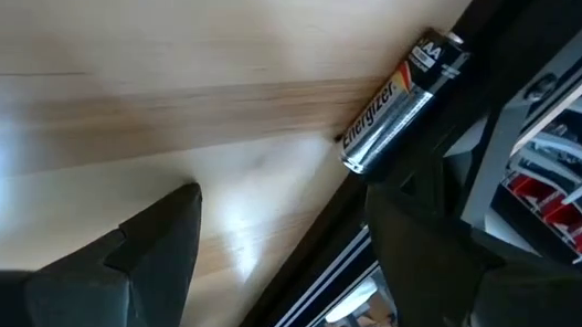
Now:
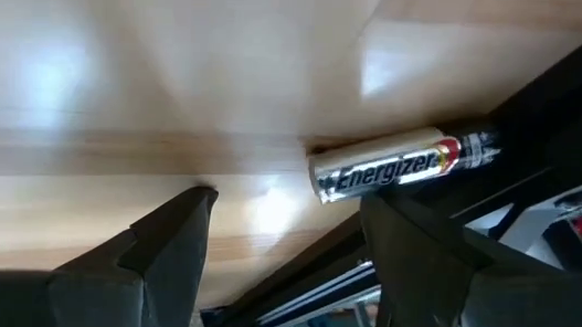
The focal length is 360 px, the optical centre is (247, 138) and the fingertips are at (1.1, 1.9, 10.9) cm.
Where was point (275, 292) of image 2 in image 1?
[275, 303]
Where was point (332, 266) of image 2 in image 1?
[331, 247]
